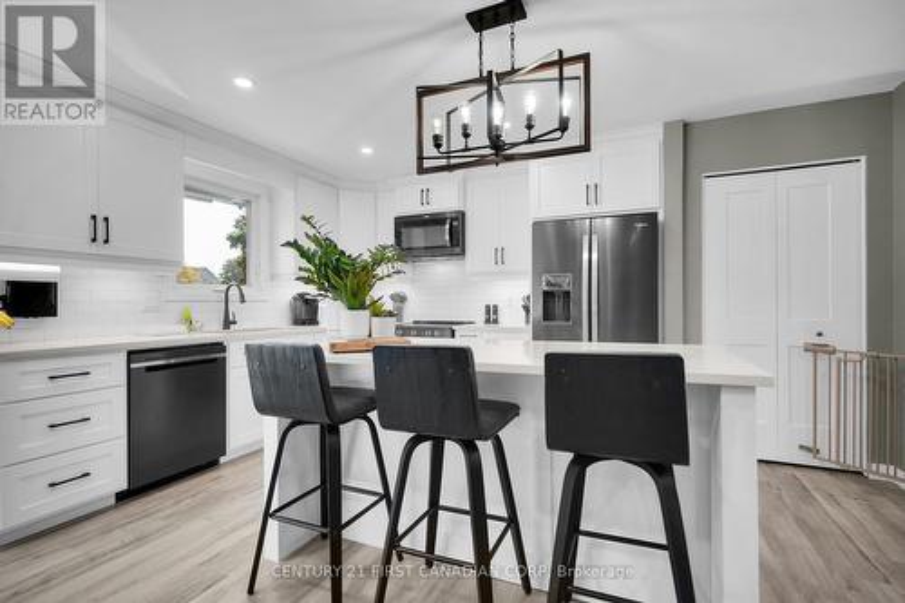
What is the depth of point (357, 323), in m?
2.04
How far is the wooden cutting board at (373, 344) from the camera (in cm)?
194.9
